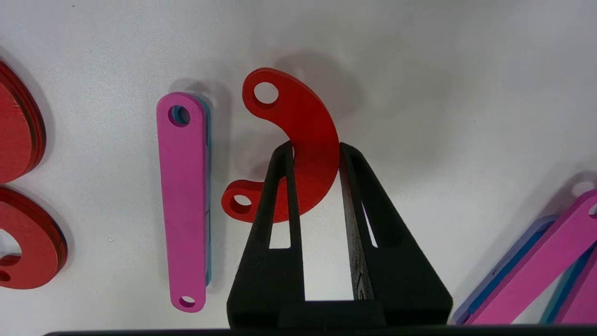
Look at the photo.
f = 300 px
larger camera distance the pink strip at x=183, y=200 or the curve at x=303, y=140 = The pink strip
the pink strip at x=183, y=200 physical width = 0.8 in
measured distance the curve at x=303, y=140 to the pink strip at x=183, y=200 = 2.6 in
